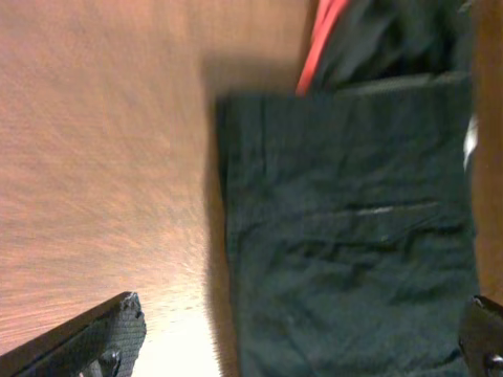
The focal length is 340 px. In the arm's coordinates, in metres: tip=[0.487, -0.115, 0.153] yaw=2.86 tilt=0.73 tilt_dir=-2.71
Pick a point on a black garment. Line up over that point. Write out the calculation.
Black garment: at (347, 190)
Spot straight below the gripper: (167, 243)
Offset right in the picture: about 0.138 m
Offset up in the picture: about 0.037 m
Picture right, in the arm's axes = (cos(yaw), sin(yaw)) = (cos(2.86), sin(2.86)) = (-0.961, 0.278)
Picture up, in the arm's axes = (-sin(yaw), cos(yaw)) = (-0.278, -0.961)
Move = offset right * picture right + offset up * picture up = 0.138 * (-0.961, 0.278) + 0.037 * (-0.278, -0.961) = (-0.143, 0.003) m
Target = tip + move = (0.487, -0.115) + (-0.143, 0.003) = (0.344, -0.112) m
Distance to move = sqrt((-0.143)^2 + 0.003^2) = 0.143 m
Lined up already (within 0.02 m)? 0.143 >= 0.02, so no
